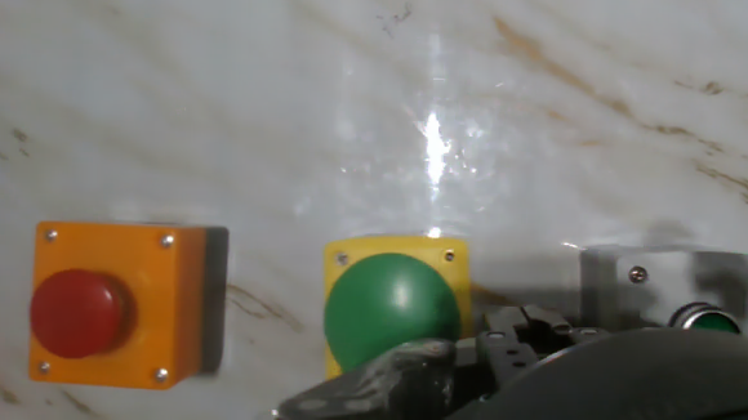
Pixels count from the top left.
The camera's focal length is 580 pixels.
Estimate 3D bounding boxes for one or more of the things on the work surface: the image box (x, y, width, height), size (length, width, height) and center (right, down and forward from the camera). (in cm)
orange box red button: [30, 222, 176, 167]; [7.7, 7.5, 8.7]; [-12.5, 4.5, 31.6] cm

